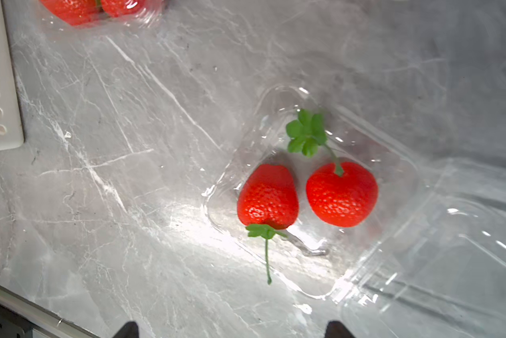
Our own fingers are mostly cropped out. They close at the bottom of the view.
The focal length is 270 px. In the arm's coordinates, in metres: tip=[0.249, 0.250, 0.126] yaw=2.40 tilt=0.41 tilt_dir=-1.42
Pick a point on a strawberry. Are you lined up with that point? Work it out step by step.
Strawberry: pixel (269, 204)
Going straight down, the gripper lands at: (278, 237)
Error right in the image ~ -0.004 m
Error up in the image ~ 0.024 m
Image right, in the arm's axes = (cos(yaw), sin(yaw)) = (cos(2.40), sin(2.40)) = (-0.737, 0.675)
Image up, in the arm's axes = (-sin(yaw), cos(yaw)) = (-0.675, -0.737)
Move = error right * image right + error up * image up = -0.004 * (-0.737, 0.675) + 0.024 * (-0.675, -0.737) = (-0.013, -0.020) m
Goal = tip + move = (0.249, 0.250) + (-0.013, -0.020) = (0.236, 0.230) m
Distance to move = sqrt((-0.013)**2 + (-0.020)**2) = 0.024 m
Lined up (within 0.02 m)? 0.024 >= 0.02, so no
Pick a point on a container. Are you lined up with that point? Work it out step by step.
Container: pixel (95, 11)
Going straight down, the gripper lands at: (278, 237)
Error right in the image ~ -0.123 m
Error up in the image ~ 0.134 m
Image right, in the arm's axes = (cos(yaw), sin(yaw)) = (cos(2.40), sin(2.40)) = (-0.737, 0.675)
Image up, in the arm's axes = (-sin(yaw), cos(yaw)) = (-0.675, -0.737)
Move = error right * image right + error up * image up = -0.123 * (-0.737, 0.675) + 0.134 * (-0.675, -0.737) = (0.000, -0.182) m
Goal = tip + move = (0.249, 0.250) + (0.000, -0.182) = (0.249, 0.068) m
Distance to move = sqrt(0.000**2 + (-0.182)**2) = 0.182 m
Lined up (within 0.02 m)? 0.182 >= 0.02, so no
